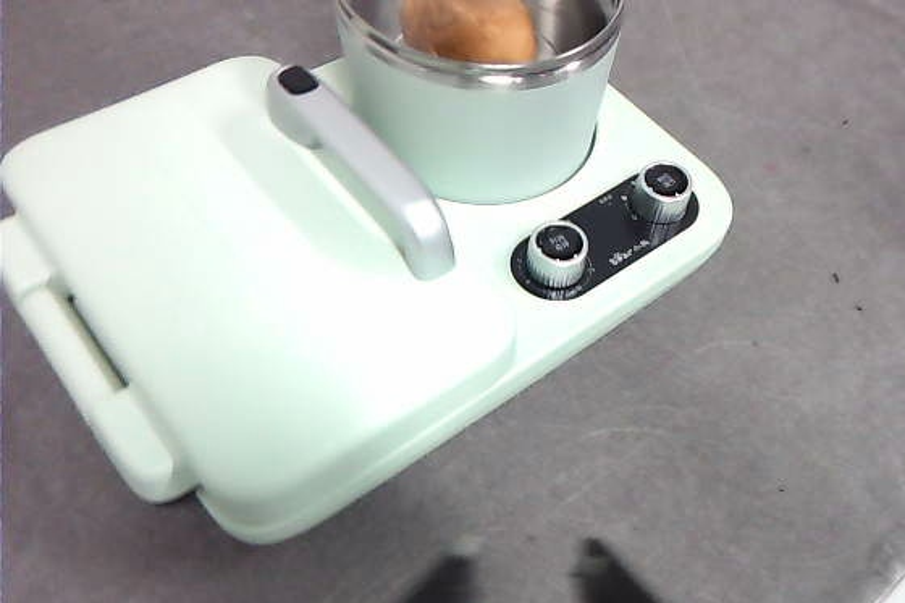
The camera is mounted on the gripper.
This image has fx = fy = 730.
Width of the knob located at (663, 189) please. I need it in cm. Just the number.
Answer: 3.4
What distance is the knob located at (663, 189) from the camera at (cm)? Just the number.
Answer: 43.0
